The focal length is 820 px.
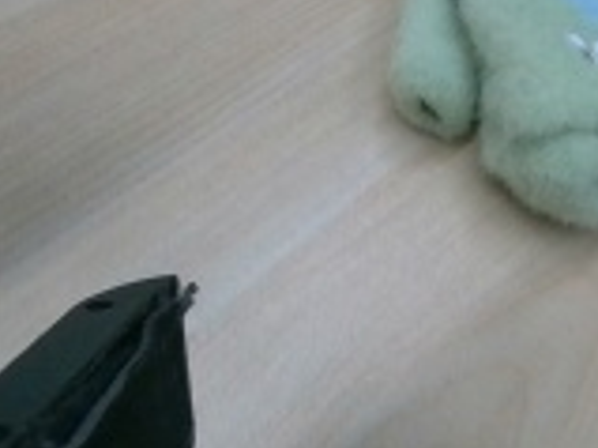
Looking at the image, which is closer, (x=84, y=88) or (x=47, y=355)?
(x=47, y=355)

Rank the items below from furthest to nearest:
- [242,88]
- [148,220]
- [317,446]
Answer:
[242,88]
[148,220]
[317,446]

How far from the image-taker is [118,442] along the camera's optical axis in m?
0.079

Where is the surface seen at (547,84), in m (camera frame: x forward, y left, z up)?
(0.161, -0.050, 0.028)

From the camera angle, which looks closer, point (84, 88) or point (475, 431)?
point (475, 431)

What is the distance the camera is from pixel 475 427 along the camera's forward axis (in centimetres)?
14.3

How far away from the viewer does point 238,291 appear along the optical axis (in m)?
0.155

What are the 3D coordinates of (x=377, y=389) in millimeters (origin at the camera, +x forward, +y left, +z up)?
(146, -14, -30)

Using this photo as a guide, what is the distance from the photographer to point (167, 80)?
18.1 cm

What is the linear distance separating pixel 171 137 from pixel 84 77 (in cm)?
2.3

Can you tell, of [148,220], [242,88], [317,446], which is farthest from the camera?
[242,88]

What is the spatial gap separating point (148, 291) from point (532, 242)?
0.099m

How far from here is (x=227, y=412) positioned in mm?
141

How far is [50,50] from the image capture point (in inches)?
7.17

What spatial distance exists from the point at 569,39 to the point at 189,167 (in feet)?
0.276

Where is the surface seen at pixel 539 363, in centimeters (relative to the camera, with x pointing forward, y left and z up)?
(15.2, -4.6, -2.7)

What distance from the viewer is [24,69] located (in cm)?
17.8

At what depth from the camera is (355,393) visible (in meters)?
0.145

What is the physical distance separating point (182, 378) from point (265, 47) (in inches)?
4.34

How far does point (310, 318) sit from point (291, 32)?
74mm

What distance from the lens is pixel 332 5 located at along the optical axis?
20.1cm

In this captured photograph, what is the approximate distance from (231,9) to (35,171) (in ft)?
0.199

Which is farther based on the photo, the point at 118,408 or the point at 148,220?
the point at 148,220
